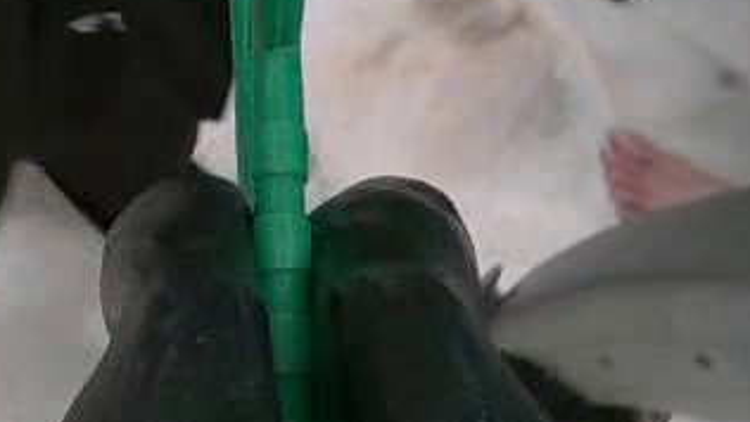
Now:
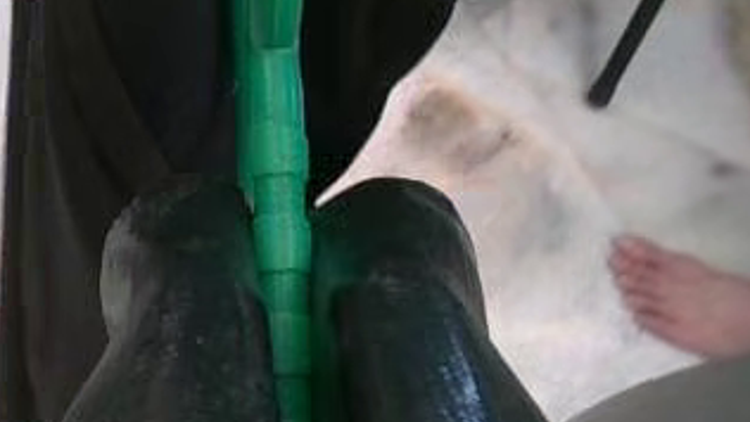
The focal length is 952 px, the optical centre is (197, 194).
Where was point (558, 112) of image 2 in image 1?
[576, 0]
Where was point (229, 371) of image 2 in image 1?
on the gripper
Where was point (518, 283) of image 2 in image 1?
[511, 161]
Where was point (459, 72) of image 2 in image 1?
out of view
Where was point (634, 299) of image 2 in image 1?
[621, 193]
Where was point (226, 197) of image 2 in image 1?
on the gripper
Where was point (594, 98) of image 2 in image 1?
out of view
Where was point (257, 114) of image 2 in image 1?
on the gripper
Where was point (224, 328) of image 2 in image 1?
on the gripper
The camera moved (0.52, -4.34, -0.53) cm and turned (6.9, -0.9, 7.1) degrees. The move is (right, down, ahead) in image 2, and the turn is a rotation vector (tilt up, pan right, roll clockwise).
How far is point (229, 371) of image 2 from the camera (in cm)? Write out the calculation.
In image 1: it moves with the camera, so can't triangulate
Estimated depth ~ 6.5 cm
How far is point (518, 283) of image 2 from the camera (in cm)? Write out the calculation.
In image 1: (511, 161)
Lens distortion: small
Without the rotation = (511, 161) rotated by (-6.9, 0.9, -7.1) degrees = (528, 236)
Disparity in y = 236 - 283 = -47 px
Pixels from centre = 236 - 194 = 42 px
Depth = (focal length * move down - pixels from centre * move ahead) / disparity = (952 * (-4.34) - 42 * (-0.53)) / (-47) = (-4131.68 - (-22.26)) / (-47) = -4109.42 / (-47) = 87.4 cm
